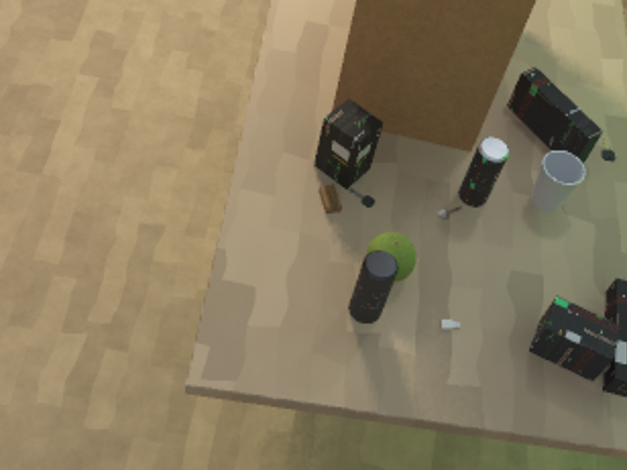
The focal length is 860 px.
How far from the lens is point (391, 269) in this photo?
4.086ft

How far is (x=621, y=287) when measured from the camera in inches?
54.84

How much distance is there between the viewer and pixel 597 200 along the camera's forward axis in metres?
1.560

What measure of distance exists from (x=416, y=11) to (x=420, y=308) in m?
0.471

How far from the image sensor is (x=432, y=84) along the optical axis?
1.471m

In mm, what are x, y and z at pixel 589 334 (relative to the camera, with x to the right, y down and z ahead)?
(423, 153, 1293)

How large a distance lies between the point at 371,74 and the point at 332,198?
0.224 meters

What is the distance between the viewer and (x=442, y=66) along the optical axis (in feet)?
4.706

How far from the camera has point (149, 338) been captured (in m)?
2.060

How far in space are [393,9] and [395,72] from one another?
0.131 meters

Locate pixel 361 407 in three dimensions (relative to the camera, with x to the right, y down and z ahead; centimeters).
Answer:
(7.0, 25.4, 126.0)

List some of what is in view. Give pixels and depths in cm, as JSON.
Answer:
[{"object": "can", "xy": [373, 285], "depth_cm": 125.0}, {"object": "box", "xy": [575, 338], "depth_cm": 128.5}]

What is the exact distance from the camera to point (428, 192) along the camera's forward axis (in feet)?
4.971

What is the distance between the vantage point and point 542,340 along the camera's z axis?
4.317 feet
